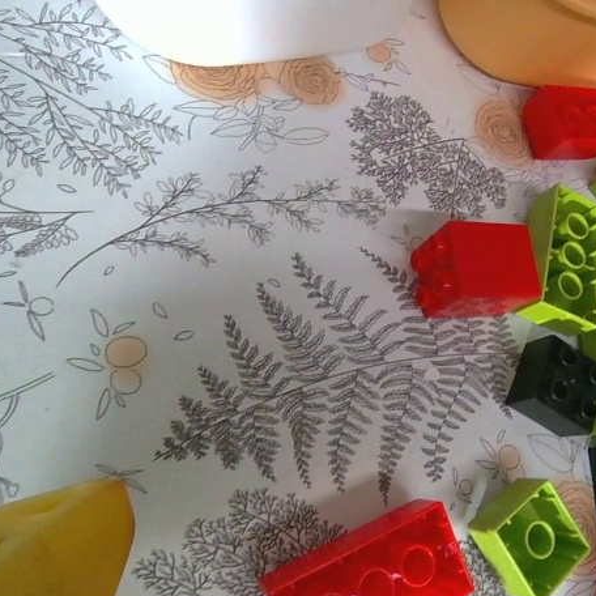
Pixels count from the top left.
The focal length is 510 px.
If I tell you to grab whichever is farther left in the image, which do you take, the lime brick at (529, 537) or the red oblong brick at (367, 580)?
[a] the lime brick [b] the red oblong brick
[b]
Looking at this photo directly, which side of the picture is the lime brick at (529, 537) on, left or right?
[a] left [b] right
[b]
